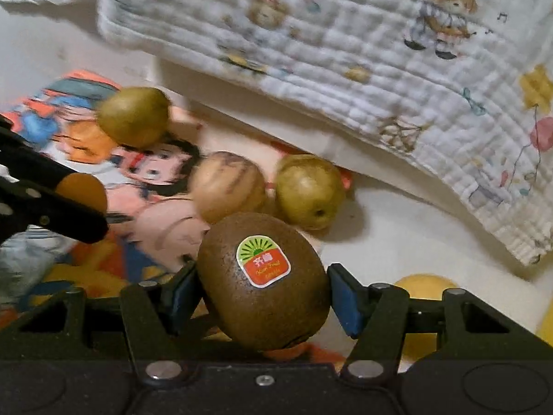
A robot must accept the correct claim about distance to the camera. Which does it accept: the yellow fruit @ [134, 115] is nearer or the kiwi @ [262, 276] is nearer? The kiwi is nearer.
Answer true or false: the yellow fruit @ [134, 115] is to the left of the kiwi. True.
To centre the yellow fruit @ [134, 115] in the photo, should the camera be panned right or left? Left.
Pulled directly away from the camera, would the kiwi lead the way ahead of the yellow fruit @ [134, 115]? No.
